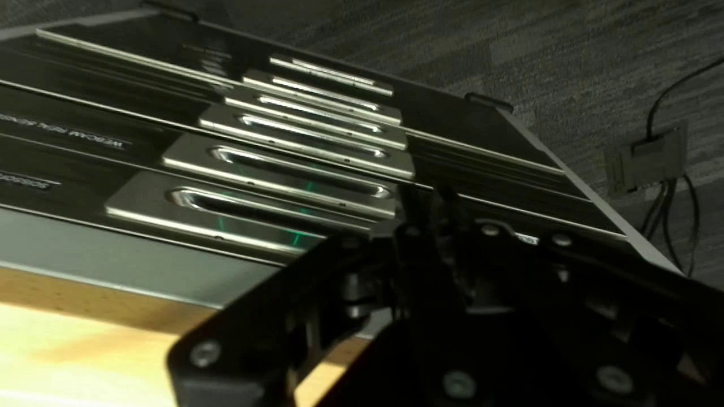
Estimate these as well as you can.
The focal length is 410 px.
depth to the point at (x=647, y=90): 98.8 centimeters.
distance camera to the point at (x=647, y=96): 99.4 centimeters.
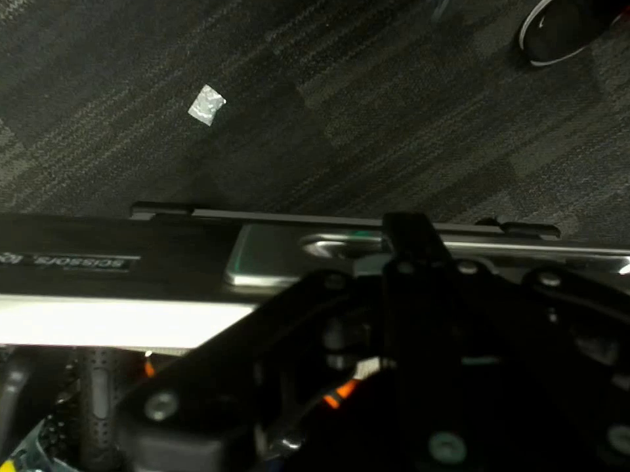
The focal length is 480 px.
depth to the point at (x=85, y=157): 95.9 centimeters.
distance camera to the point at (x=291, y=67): 90.1 centimeters.
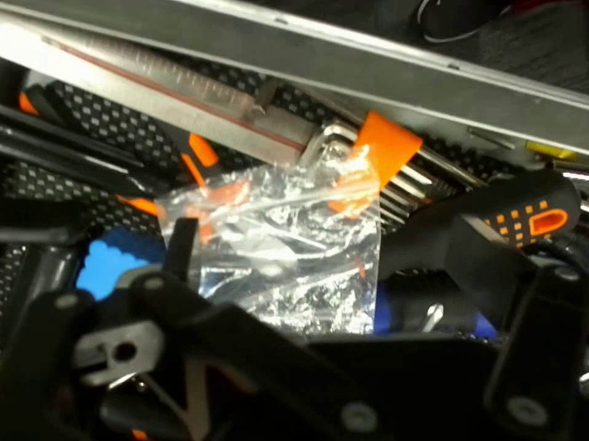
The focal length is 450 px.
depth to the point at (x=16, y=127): 30.6 centimeters.
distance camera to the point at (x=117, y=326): 9.6 centimeters.
